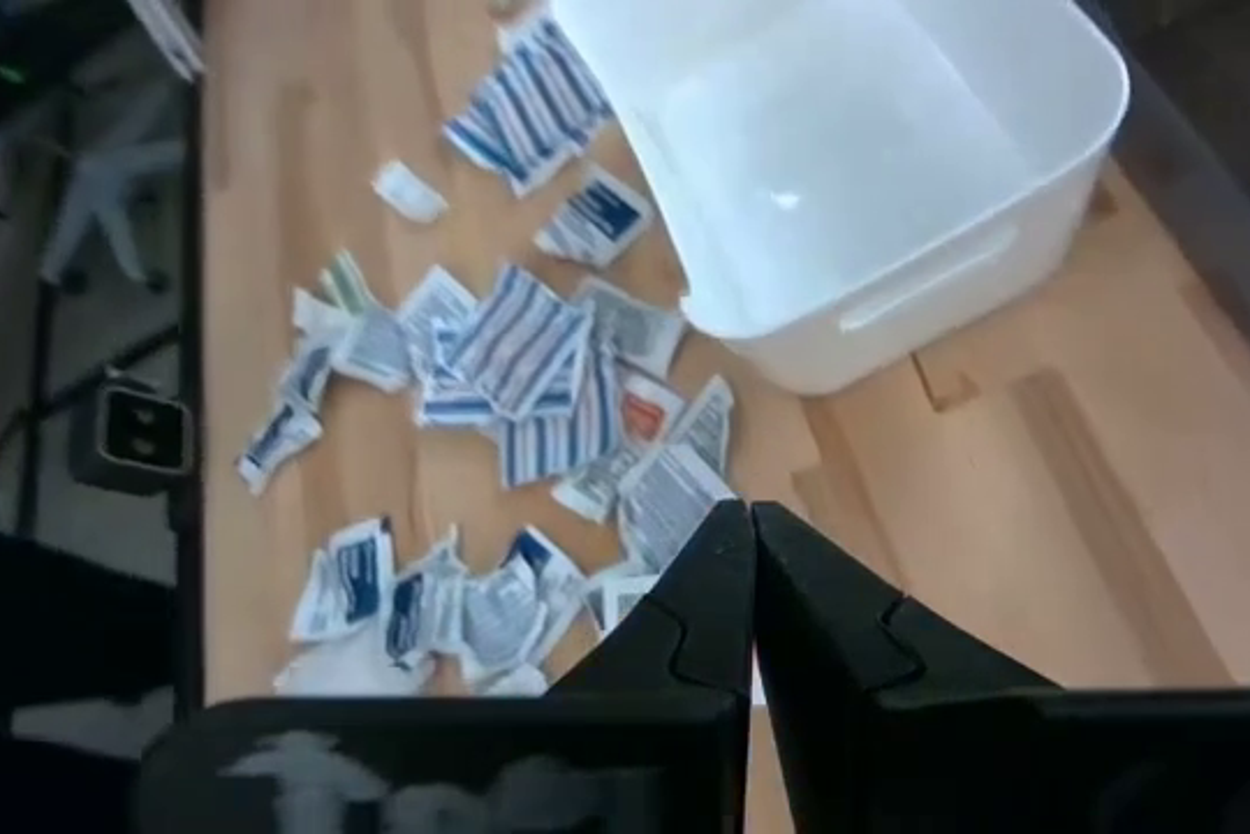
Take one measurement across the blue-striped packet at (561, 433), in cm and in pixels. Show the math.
True size ≈ 6.5 cm
Edge pixels: (503, 481), (618, 388)
Apparent size = √((618 − 503)² + (481 − 388)²) = 148 px
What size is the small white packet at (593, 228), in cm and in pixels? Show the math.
True size ≈ 4.4 cm
Edge pixels: (569, 259), (627, 186)
Apparent size = √((627 − 569)² + (259 − 186)²) = 93 px
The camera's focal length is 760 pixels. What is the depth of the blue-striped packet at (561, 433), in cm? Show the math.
Distance from the camera = focal length × true size ÷ apparent size = 760 × 6.5 ÷ 148 = 33.4 cm
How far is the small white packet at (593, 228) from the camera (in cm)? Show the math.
Distance from the camera = focal length × true size ÷ apparent size = 760 × 4.4 ÷ 93 = 36.0 cm
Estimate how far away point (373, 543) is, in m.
0.343
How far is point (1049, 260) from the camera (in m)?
0.251
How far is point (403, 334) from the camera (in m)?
0.371
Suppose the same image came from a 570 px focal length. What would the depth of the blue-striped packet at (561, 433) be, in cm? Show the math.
Distance from the camera = focal length × true size ÷ apparent size = 570 × 6.5 ÷ 148 = 25.0 cm
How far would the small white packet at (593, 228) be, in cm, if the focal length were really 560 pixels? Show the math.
Distance from the camera = focal length × true size ÷ apparent size = 560 × 4.4 ÷ 93 = 26.5 cm
